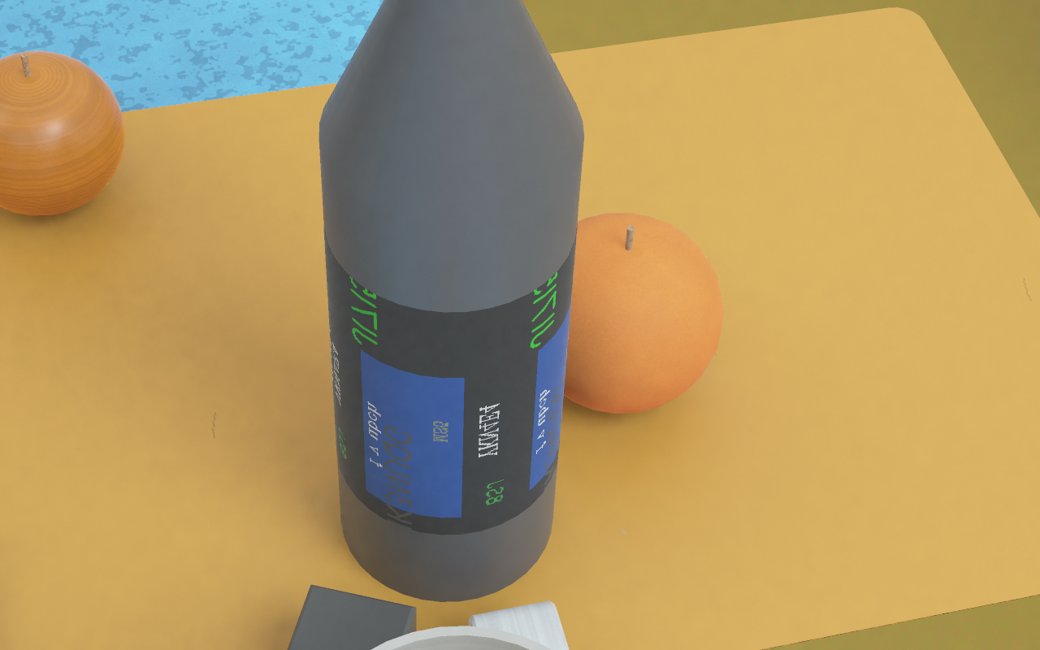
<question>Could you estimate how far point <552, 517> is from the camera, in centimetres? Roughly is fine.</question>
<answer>69</answer>
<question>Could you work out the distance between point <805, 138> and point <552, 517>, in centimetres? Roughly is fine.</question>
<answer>23</answer>
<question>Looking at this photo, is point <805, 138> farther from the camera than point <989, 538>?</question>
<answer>Yes</answer>
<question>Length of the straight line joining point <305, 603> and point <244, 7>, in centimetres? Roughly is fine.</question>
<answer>35</answer>
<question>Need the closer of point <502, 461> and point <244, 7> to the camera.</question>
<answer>point <502, 461></answer>
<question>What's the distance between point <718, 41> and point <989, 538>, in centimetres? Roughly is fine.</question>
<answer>28</answer>
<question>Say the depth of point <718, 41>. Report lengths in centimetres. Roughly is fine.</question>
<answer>87</answer>
